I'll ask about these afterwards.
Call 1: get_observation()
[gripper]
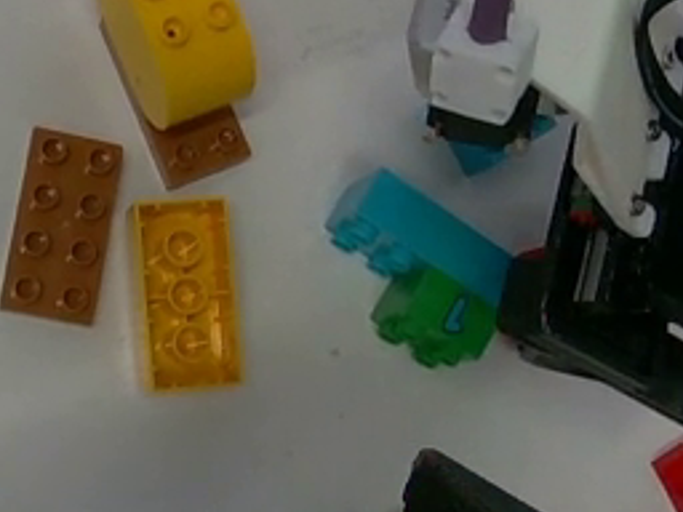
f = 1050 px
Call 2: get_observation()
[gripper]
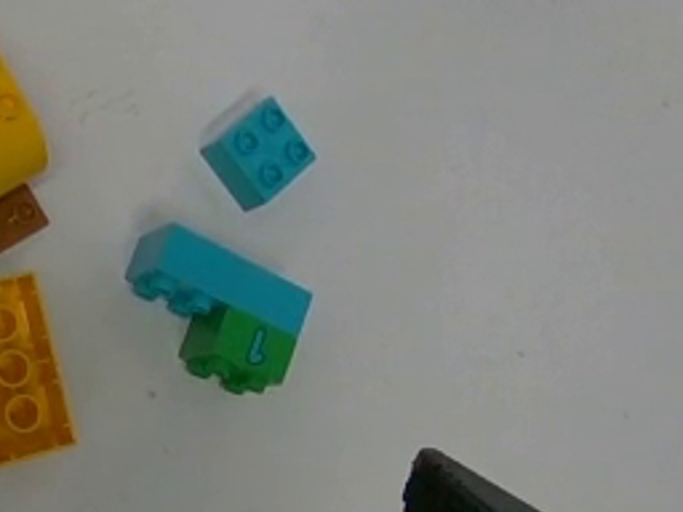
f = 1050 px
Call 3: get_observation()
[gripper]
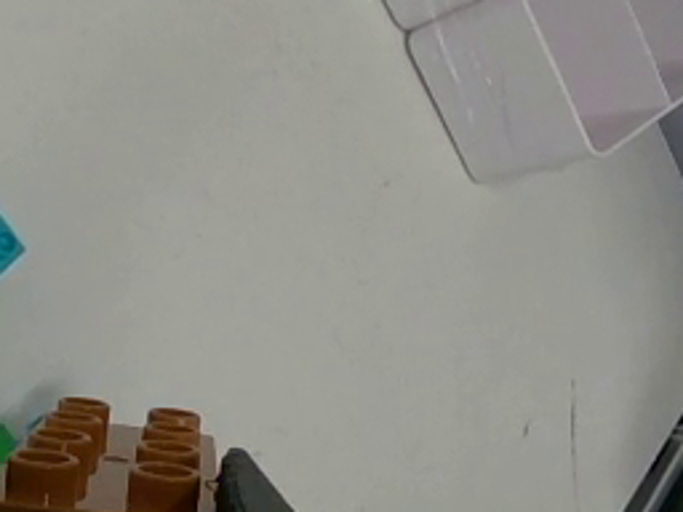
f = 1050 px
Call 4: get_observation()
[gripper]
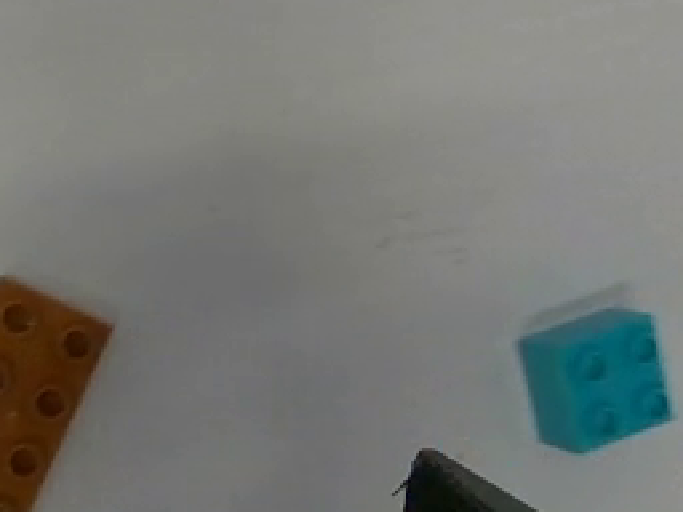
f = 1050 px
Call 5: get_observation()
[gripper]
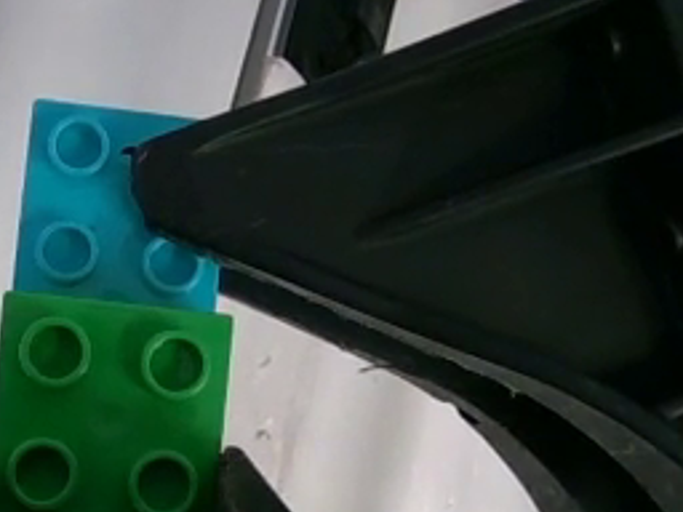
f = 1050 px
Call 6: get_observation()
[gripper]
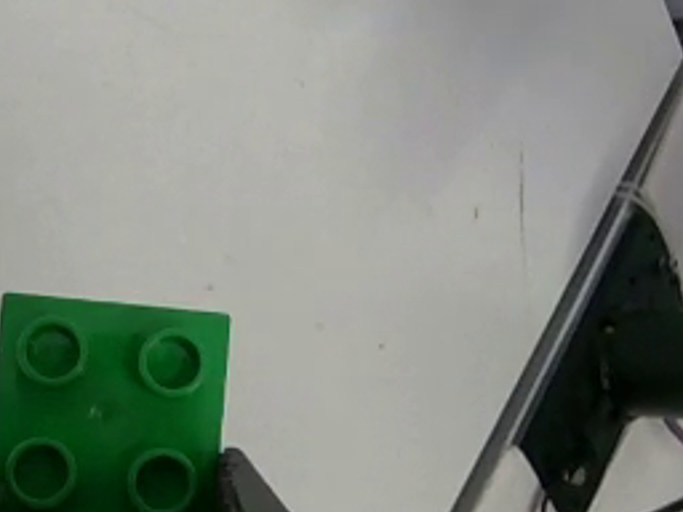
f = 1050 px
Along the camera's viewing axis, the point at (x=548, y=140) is 63.1 cm out.
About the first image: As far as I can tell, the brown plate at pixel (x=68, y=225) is 34.4 cm from the camera.
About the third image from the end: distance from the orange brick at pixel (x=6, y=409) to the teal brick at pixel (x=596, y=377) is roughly 15.8 cm
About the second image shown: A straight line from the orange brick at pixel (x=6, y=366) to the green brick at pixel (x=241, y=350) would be 8.6 cm long.
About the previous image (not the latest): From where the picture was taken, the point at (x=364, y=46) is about 49.4 cm away.
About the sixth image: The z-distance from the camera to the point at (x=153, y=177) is 39.9 cm.
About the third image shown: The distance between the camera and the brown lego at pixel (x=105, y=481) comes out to 13.8 cm.
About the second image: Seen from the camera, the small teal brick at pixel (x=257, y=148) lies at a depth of 41.3 cm.
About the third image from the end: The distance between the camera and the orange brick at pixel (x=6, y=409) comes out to 24.8 cm.
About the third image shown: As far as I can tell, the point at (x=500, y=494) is 55.5 cm from the camera.
